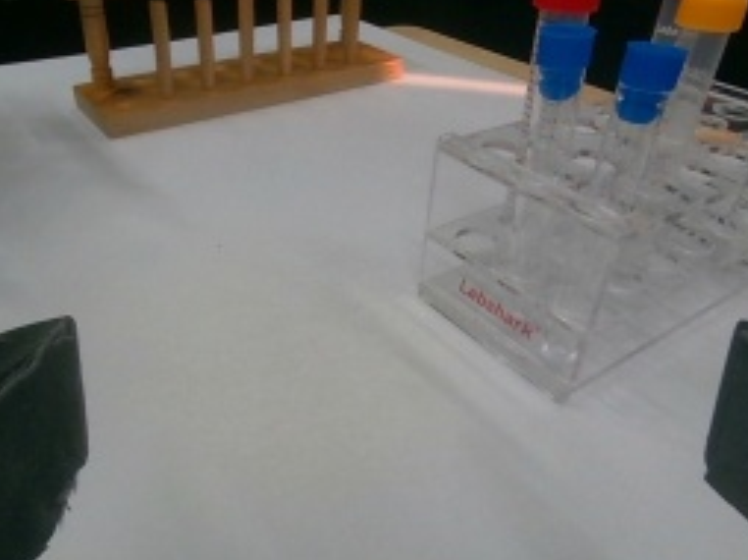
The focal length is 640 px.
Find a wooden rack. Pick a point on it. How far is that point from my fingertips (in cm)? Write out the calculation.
Where the fingertips would meet: at (379, 343), depth ≈ 11.2 cm
Wooden rack: at (172, 95), depth ≈ 42.2 cm
Ahead = object depth − fingertip depth = 42.2 − 11.2 = 31.0 cm
Right of the fingertips ≈ -11.2 cm
Down from the fingertips ≈ -14.5 cm
Total distance = √(ahead² + right² + down²) = √(31.0² + (-11.2)² + (-14.5)²) = 36.0 cm
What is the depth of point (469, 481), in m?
0.20
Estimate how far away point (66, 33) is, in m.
1.09
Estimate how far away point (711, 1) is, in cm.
21.7
